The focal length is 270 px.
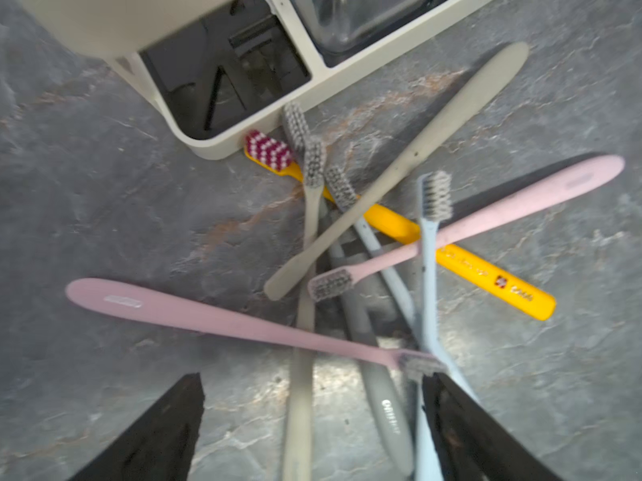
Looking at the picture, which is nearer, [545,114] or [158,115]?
[158,115]

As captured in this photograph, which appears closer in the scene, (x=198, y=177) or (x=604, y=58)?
(x=198, y=177)

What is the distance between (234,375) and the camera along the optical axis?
0.14 m

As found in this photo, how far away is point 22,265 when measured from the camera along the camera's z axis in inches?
5.09

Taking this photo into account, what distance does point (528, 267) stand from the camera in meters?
0.16

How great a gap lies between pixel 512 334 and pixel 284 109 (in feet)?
0.54

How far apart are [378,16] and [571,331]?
18.8cm

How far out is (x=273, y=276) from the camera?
0.14 meters

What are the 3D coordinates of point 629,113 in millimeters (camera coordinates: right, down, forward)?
(175, -68, 161)

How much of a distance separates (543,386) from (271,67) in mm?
215

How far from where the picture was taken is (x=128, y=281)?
134mm

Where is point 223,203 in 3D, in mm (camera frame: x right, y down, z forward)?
(-51, -18, 139)

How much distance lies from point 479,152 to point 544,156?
0.04 m

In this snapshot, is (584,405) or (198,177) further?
(584,405)

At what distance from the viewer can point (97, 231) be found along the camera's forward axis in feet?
0.44

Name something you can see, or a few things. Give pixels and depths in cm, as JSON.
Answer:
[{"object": "beige handle", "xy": [298, 417], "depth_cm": 14.2}, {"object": "grey handle", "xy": [386, 409], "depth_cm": 14.5}]

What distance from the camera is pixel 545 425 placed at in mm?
157

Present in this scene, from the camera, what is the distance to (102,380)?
13.3cm
